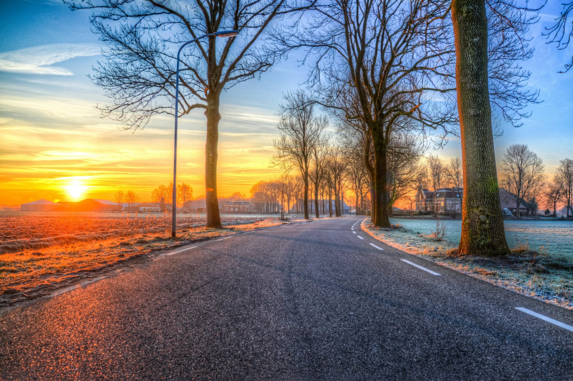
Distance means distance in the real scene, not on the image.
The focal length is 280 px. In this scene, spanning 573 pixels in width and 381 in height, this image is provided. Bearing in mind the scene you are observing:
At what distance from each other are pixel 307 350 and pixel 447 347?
43.0 inches

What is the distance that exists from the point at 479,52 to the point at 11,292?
9550 millimetres

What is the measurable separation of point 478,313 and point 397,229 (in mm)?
13909

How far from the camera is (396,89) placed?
16.9 m

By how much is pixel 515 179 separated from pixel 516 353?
61847 mm

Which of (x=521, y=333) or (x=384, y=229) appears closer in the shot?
(x=521, y=333)

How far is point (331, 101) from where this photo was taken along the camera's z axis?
669 inches

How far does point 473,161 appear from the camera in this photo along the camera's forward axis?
632 centimetres

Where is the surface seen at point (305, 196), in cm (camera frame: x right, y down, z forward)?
(223, 73, 3303)

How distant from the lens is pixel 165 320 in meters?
2.68

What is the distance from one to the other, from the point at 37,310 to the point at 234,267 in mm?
2680

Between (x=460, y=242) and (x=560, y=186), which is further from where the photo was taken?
(x=560, y=186)

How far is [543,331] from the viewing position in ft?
8.05

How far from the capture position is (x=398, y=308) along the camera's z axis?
302 centimetres

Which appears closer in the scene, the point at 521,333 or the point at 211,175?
the point at 521,333

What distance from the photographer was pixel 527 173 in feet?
162

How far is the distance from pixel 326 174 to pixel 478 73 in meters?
37.2

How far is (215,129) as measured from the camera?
15.2 meters

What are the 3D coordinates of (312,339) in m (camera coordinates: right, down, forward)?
(0.22, 1.23, 2.31)

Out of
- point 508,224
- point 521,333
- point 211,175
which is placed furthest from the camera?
point 508,224

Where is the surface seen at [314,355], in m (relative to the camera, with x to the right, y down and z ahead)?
(0.20, 1.22, 2.07)

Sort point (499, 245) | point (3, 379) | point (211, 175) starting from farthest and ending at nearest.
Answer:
point (211, 175) → point (499, 245) → point (3, 379)

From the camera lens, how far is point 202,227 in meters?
15.8
